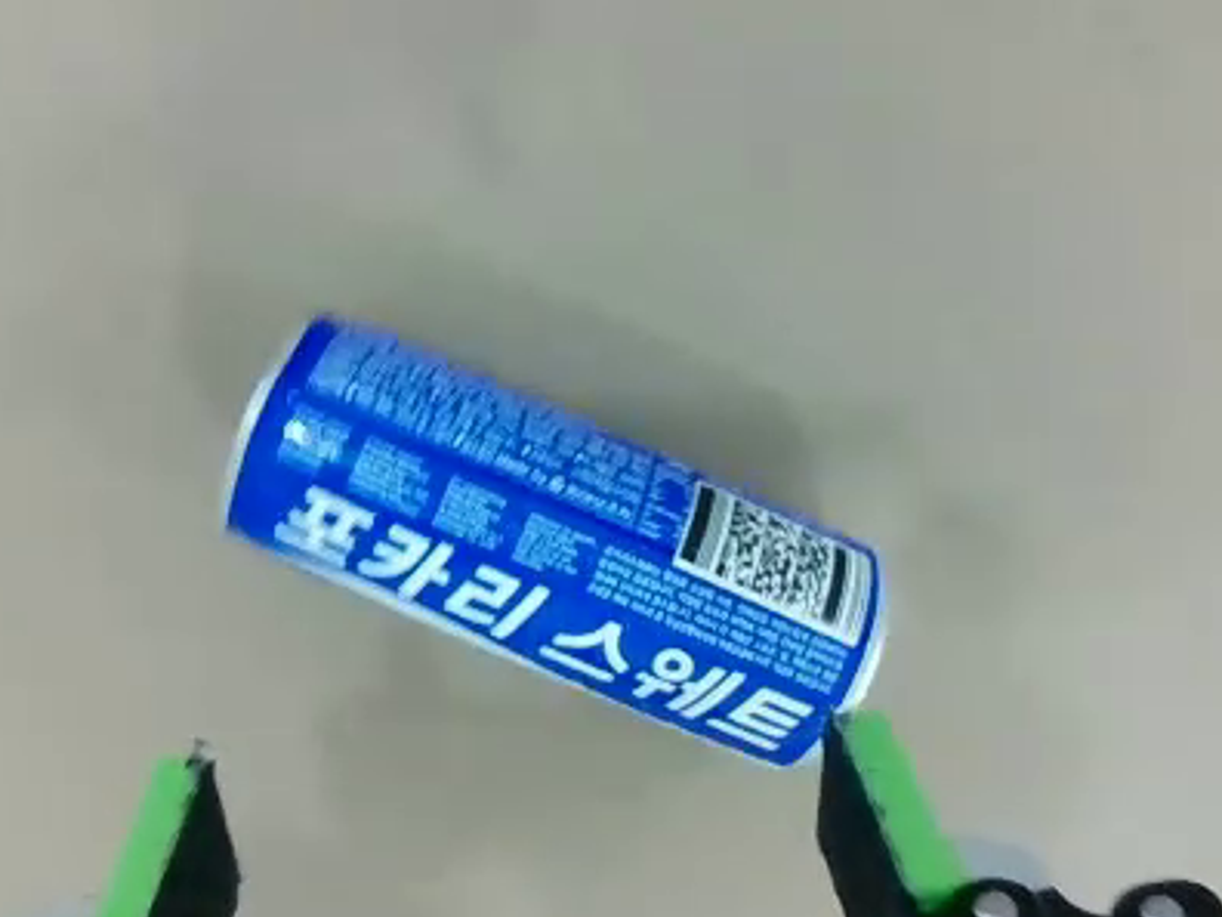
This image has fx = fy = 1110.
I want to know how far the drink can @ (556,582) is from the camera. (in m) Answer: 0.200
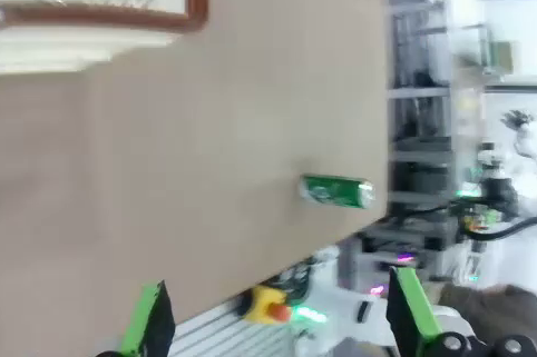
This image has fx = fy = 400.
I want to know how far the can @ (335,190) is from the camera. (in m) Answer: 0.673
